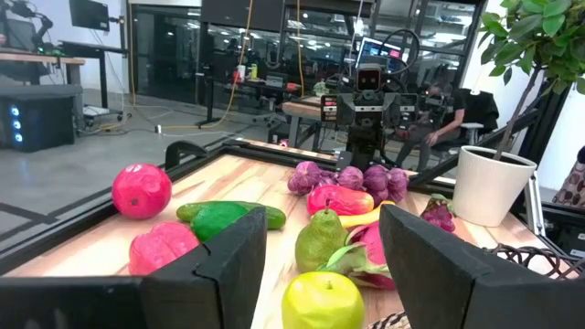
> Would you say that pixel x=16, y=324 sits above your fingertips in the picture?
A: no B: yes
A
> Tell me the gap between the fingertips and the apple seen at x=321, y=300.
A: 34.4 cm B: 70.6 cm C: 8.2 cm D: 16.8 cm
D
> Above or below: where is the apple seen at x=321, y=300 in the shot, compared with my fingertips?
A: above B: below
B
